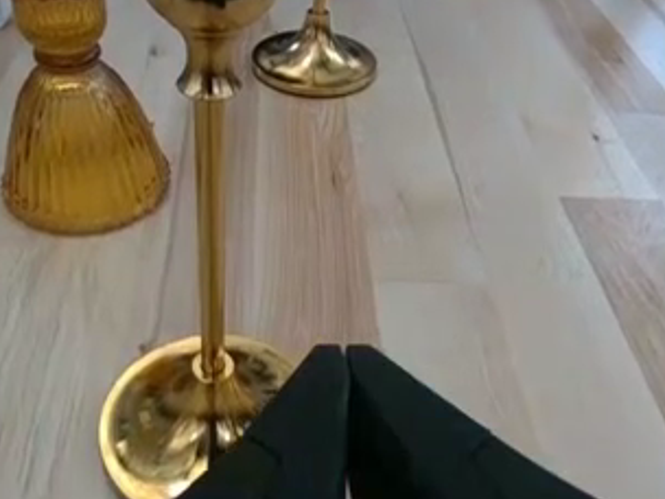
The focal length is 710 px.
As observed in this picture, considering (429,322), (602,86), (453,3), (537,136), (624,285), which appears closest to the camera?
(429,322)

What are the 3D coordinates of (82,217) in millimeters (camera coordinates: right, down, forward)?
(-104, -13, 288)

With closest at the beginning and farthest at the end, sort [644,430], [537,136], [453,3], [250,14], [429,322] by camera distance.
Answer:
[250,14]
[644,430]
[429,322]
[537,136]
[453,3]

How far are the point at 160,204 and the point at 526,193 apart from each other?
0.557ft

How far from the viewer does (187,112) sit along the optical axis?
37.0 cm

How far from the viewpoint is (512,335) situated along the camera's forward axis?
0.890 feet

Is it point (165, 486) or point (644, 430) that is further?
point (644, 430)

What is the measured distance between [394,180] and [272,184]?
0.192ft

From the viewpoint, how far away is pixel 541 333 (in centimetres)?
27.4

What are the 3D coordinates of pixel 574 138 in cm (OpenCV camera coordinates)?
(12.7, -5.8, 38.4)

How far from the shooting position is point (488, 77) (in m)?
0.429

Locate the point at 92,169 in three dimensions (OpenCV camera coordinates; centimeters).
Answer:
(-9.9, -3.3, 28.6)

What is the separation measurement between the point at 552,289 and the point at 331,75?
179 mm

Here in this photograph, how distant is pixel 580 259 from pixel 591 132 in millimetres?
110

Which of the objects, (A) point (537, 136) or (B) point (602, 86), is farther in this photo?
(B) point (602, 86)

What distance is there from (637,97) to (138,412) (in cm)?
34.5

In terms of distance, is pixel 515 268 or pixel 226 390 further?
pixel 515 268

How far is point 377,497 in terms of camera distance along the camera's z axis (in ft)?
0.272

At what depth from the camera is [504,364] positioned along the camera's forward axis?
26.0cm

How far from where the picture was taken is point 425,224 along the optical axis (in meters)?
0.317

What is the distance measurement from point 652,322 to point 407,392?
0.227 meters

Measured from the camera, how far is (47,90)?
0.275m

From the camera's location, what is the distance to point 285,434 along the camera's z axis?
0.243 ft
